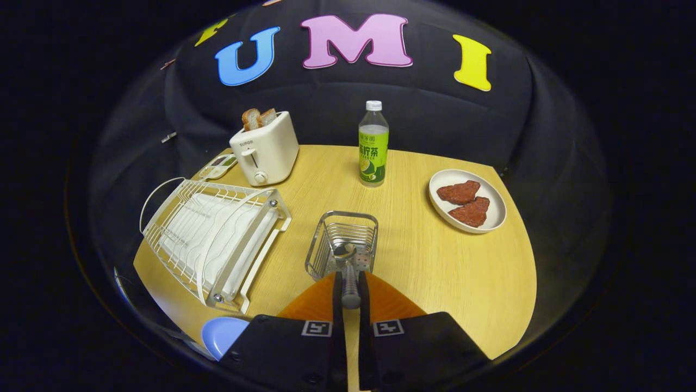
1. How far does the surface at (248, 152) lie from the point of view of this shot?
The depth is 333 mm.
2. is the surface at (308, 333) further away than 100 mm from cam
no
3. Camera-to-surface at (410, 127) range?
Estimated at 538 mm.
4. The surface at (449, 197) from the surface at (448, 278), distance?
Straight line: 201 mm.
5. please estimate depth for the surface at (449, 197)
The surface at (449, 197) sits about 354 mm away.
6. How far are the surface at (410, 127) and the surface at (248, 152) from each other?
About 506 mm, straight-line.
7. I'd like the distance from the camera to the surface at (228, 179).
464 mm.
